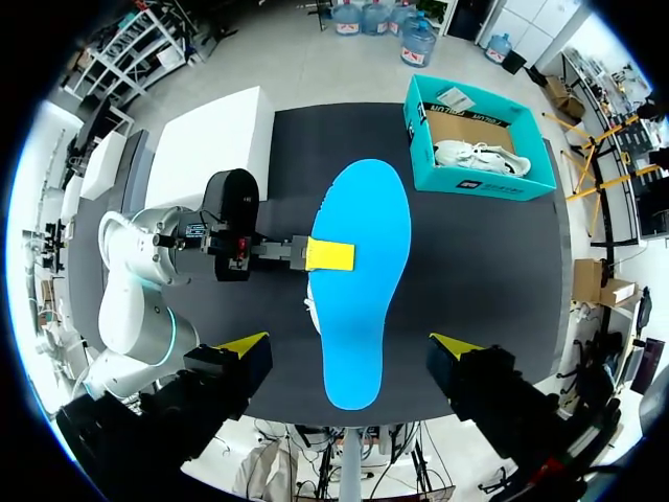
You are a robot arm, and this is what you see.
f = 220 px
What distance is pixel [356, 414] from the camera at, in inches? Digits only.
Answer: 20.6
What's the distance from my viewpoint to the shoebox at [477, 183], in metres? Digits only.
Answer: 0.449
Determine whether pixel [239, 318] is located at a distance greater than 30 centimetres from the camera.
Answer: Yes
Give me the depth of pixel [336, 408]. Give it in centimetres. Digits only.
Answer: 52.4
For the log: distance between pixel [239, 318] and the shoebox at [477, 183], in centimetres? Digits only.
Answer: 71.3
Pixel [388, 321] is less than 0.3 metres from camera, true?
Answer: No
